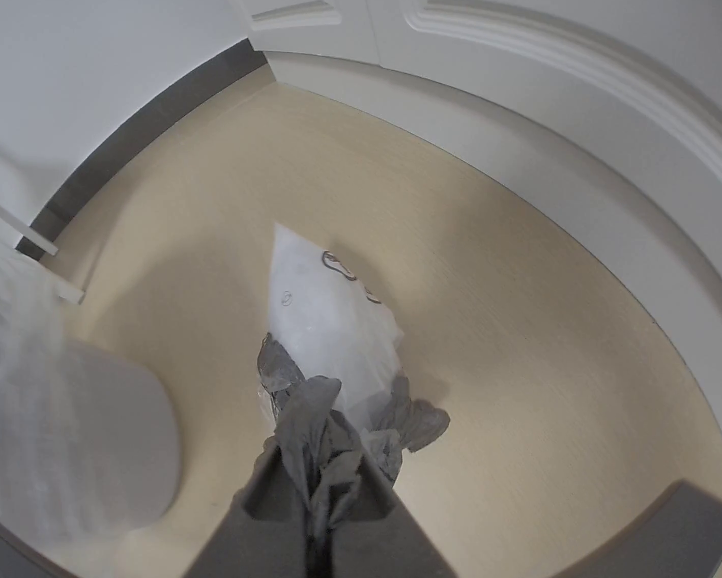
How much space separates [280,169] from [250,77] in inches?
19.83

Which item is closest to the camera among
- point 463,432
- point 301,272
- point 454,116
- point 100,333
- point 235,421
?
point 301,272

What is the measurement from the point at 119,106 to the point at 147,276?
0.56 m

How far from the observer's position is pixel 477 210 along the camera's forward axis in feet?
0.78

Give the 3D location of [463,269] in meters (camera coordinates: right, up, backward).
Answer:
(0.086, 0.016, -0.217)

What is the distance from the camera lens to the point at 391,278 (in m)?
0.23

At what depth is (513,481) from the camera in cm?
14.7

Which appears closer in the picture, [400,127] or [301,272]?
[301,272]

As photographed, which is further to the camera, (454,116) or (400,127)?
(400,127)

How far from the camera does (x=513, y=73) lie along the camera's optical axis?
0.449 ft

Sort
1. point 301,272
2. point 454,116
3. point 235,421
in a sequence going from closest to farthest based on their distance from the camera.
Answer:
point 301,272, point 235,421, point 454,116

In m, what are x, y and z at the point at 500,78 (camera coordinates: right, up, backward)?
(0.106, 0.146, -0.147)

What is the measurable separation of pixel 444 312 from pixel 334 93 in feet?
1.24

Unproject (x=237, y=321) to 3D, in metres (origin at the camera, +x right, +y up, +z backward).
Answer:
(-0.117, -0.032, -0.232)

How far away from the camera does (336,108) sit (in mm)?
366

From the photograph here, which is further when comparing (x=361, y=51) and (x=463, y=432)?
(x=361, y=51)

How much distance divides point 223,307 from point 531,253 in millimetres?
292

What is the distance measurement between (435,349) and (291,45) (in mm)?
460

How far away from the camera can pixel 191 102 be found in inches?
20.59

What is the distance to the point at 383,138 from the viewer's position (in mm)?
308

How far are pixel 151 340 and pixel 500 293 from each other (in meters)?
0.36

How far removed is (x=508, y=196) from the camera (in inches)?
9.40

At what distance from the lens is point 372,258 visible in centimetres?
23.7
